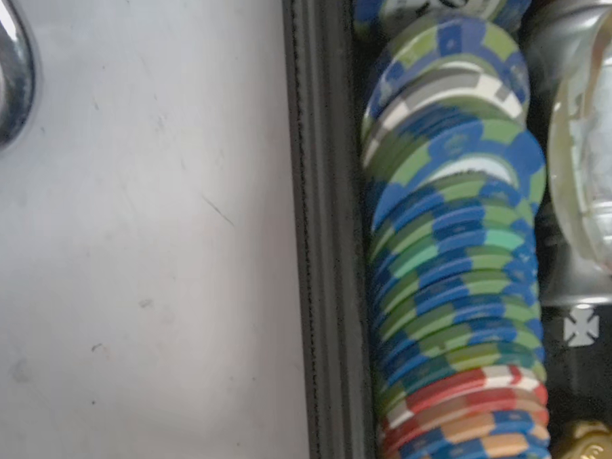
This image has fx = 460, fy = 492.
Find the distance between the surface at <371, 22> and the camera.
~4.6 inches
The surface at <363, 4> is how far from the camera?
~4.5 inches
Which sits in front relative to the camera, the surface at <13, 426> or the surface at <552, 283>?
The surface at <13, 426>
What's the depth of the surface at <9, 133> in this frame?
~3.9 inches
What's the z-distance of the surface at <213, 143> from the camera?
~4.5 inches
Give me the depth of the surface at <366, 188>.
~4.2 inches
